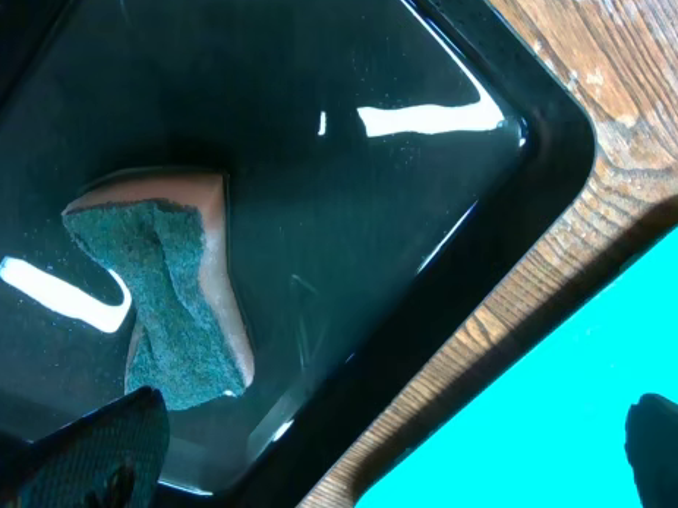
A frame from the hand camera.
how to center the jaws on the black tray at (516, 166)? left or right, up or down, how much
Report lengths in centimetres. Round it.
5 centimetres to the right; 1 centimetre up.
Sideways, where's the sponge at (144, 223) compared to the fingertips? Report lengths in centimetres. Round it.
9 centimetres to the left.
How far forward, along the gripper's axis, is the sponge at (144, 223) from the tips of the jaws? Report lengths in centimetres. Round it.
Approx. 8 centimetres.
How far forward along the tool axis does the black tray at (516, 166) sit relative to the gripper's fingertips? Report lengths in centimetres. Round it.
Approx. 14 centimetres.
